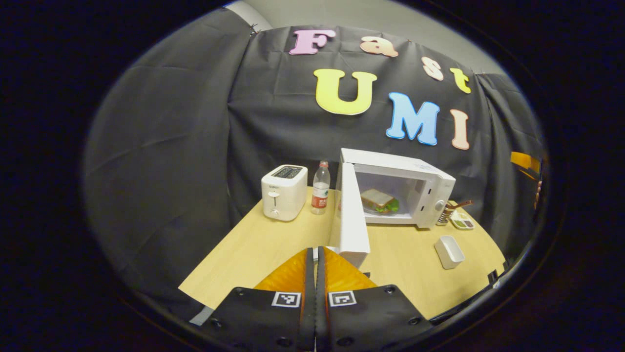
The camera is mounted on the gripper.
The 3D distance between the point at (x=373, y=69) and the wooden table @ (x=254, y=252) comes to 114 cm.
Of the wooden table @ (x=254, y=252) and the point at (x=223, y=268), the more distant from the viewpoint is the wooden table @ (x=254, y=252).
The point at (x=349, y=275) and the point at (x=408, y=120) are 97 cm apart.
From where the picture was taken, the point at (x=441, y=209) is about 46 cm away.
From the viewpoint of this photo, the point at (x=349, y=275) is 9 cm away.
